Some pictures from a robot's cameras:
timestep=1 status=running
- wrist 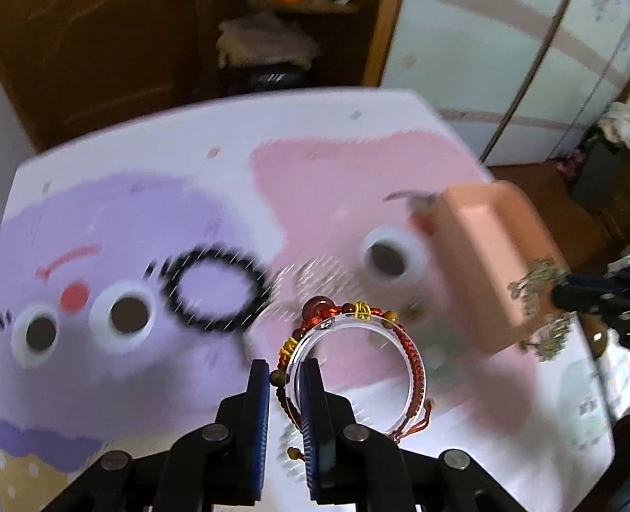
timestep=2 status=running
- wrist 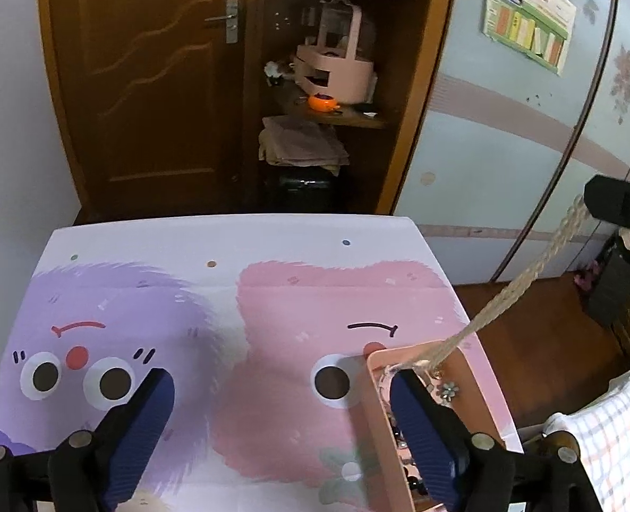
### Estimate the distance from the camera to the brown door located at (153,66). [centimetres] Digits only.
106.5

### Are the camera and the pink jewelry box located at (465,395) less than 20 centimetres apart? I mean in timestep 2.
No.

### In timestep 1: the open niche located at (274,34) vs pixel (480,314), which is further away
open niche located at (274,34)

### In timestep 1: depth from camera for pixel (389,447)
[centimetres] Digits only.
7.1

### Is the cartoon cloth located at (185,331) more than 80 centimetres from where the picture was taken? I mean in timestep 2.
No.

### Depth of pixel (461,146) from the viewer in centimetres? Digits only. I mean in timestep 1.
45.8

